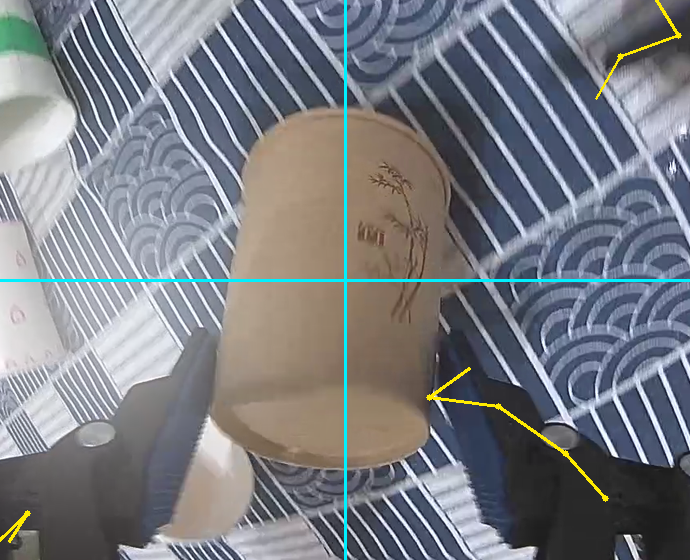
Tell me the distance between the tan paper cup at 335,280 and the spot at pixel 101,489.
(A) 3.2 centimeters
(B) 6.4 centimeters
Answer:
B
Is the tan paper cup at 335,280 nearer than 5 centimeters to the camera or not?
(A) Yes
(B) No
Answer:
B
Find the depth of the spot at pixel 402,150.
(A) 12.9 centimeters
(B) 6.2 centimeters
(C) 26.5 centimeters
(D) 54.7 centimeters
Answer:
A
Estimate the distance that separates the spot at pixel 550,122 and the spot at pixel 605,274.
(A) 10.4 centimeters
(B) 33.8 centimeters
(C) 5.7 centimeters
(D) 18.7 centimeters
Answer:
C
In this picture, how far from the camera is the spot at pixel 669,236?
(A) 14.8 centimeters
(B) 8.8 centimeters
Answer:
A
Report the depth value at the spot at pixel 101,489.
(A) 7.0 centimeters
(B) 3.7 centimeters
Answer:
A
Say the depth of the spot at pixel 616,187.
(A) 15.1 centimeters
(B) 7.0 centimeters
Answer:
A
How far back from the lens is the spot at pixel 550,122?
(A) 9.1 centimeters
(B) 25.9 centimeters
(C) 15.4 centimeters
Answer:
C
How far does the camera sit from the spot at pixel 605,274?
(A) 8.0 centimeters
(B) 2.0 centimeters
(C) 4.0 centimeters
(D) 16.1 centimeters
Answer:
D
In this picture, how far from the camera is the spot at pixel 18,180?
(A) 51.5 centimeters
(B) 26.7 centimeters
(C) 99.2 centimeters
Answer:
B
